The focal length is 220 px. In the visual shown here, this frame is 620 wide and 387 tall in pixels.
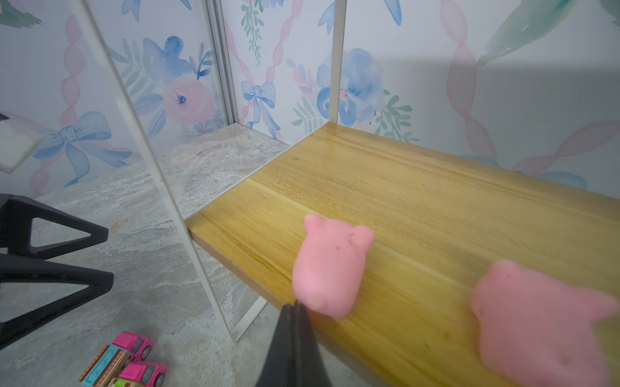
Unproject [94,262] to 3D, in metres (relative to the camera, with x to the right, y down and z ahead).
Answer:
(-0.285, 0.094, 0.312)

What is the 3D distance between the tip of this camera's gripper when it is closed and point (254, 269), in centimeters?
3.2

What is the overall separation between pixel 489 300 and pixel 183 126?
0.718 metres

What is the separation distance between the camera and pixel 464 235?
132 mm

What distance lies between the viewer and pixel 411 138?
399mm

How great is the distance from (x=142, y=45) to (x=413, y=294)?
671 mm

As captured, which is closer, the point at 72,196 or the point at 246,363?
the point at 246,363

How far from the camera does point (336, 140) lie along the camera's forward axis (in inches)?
8.98

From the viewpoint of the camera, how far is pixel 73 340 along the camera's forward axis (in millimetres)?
237

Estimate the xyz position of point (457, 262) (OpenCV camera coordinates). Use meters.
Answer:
(0.089, 0.036, 0.117)

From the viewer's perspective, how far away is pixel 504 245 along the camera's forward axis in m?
0.126

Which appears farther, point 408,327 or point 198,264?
point 198,264

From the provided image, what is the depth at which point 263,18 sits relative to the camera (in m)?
0.500

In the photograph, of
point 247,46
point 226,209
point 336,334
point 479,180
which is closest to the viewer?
point 336,334

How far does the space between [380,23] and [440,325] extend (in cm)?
41.7

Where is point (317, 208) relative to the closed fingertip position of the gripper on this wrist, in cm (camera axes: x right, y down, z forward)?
(1.8, -4.0, 5.6)

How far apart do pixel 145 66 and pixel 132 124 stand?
56.4 centimetres

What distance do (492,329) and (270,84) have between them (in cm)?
60.0

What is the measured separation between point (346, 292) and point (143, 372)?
22.0cm

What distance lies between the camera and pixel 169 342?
0.775ft

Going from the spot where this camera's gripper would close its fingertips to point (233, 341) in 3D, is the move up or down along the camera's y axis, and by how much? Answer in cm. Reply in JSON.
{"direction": "down", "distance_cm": 10.0}

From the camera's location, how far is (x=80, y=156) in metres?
0.491

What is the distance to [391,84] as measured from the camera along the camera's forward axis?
38.3 cm

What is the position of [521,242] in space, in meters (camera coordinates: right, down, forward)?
(0.134, 0.027, 0.127)

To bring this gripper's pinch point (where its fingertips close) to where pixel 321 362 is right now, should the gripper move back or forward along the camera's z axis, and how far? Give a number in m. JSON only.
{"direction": "back", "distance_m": 0.031}

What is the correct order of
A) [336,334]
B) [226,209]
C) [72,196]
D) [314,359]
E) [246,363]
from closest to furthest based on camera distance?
1. [314,359]
2. [336,334]
3. [226,209]
4. [246,363]
5. [72,196]

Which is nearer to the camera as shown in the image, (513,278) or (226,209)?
(513,278)
